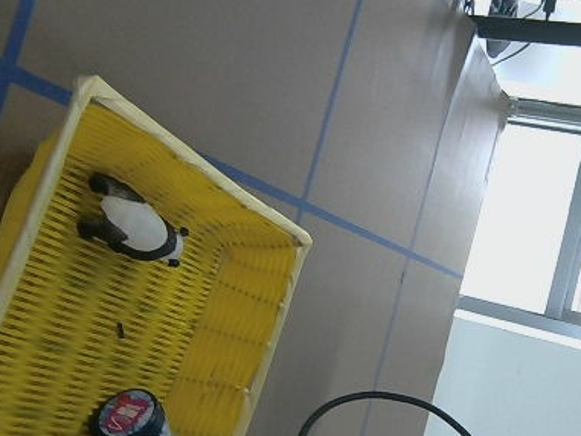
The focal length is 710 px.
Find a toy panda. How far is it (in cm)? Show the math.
Location: (128, 226)
Opposite edges: (121, 252), (143, 198)
Span in pixels = √((143 - 121)² + (252 - 198)²) = 58 px
Actual span ≈ 4.1 cm
Depth = focal length × actual span / span in pixels = 710 × 4.1 / 58 = 50.2 cm
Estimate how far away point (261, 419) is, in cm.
84.0
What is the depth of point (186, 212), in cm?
59.6
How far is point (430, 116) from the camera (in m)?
1.16
